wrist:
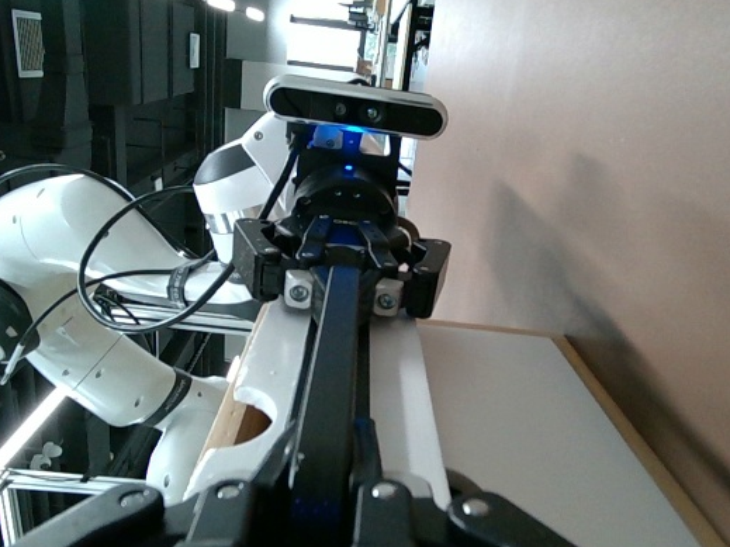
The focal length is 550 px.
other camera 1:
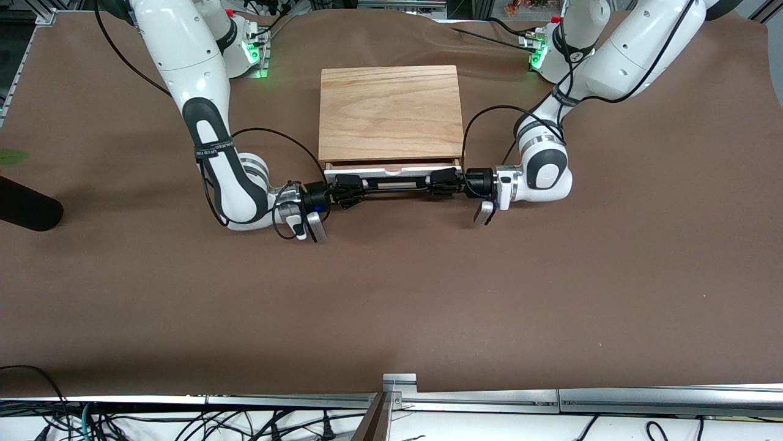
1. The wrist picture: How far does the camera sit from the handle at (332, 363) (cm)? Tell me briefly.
Around 17.0 centimetres.
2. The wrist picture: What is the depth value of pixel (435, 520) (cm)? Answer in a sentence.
It's about 11.7 centimetres away.
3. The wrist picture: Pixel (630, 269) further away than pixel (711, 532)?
yes
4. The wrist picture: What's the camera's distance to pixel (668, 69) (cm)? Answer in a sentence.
I'd say 27.9 centimetres.
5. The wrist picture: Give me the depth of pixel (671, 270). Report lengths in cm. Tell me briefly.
Maybe 26.2 centimetres.
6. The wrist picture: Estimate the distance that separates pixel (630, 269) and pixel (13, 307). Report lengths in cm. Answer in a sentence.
The distance is about 62.0 centimetres.
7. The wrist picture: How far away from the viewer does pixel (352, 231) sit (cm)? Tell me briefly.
Around 30.1 centimetres.
